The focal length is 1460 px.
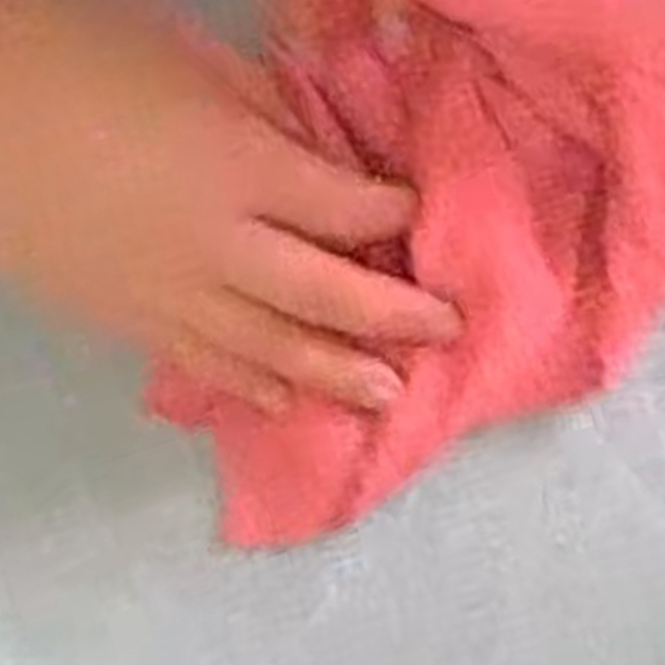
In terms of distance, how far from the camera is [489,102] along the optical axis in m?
0.45

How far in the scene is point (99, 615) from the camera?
0.46m

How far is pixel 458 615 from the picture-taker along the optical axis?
44.4cm

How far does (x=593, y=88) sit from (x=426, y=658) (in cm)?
18.2

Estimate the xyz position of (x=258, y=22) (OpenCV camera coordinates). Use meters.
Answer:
(-0.023, -0.098, 0.459)

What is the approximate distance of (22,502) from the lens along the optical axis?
0.46m

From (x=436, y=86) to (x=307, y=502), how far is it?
13.6 centimetres

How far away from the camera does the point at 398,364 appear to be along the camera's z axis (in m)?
0.44

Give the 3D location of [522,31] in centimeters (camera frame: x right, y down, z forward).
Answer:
(6.0, -9.6, 45.7)

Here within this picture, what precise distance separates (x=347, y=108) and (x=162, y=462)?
4.91 inches

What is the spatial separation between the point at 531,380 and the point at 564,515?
0.04 metres

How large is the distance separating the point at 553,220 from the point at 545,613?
0.12 m

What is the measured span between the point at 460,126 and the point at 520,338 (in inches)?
2.76

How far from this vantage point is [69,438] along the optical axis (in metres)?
0.46

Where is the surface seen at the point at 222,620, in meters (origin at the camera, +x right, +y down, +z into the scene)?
(-0.033, 0.087, 0.452)

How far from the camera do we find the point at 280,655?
44.8cm

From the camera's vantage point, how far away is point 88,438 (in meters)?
0.46

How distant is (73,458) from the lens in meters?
0.46
